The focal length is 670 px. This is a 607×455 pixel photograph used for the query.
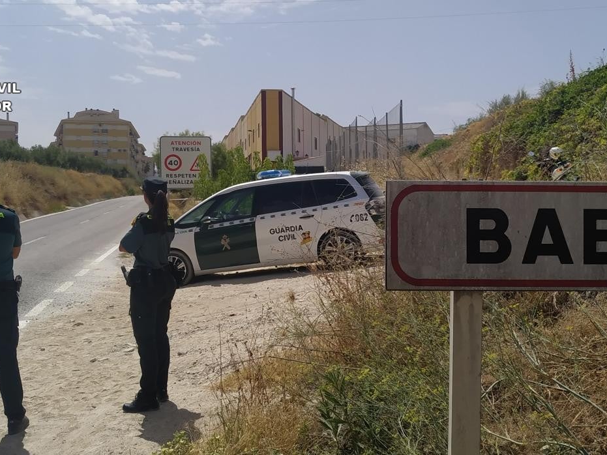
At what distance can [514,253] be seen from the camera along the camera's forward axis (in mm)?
2254

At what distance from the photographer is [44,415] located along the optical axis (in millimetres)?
5121

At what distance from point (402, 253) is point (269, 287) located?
775 cm

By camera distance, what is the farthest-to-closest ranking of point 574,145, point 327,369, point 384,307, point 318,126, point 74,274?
1. point 318,126
2. point 74,274
3. point 574,145
4. point 384,307
5. point 327,369

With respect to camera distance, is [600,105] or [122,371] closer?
[122,371]

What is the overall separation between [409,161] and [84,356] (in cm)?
391

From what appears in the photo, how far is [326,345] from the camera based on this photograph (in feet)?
15.7

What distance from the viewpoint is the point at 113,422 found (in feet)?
15.9

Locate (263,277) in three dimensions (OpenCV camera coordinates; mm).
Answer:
(-682, 855, 11444)

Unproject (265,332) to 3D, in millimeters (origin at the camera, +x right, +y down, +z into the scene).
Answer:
(-375, 1044, 6616)

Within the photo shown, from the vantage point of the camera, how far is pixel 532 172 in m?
8.71

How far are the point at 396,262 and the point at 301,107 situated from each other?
1495 inches

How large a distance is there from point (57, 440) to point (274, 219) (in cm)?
717

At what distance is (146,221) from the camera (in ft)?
17.1

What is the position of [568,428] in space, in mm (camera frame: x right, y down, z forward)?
(1201, 913, 3051)

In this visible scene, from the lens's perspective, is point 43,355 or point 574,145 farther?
point 574,145

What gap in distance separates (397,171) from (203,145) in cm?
1688

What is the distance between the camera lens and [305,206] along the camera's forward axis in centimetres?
1143

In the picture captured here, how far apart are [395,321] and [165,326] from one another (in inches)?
76.8

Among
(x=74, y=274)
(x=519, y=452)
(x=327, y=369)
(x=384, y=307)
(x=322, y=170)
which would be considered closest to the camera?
(x=519, y=452)

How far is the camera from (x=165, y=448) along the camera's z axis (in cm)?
363

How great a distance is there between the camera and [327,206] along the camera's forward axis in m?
11.4
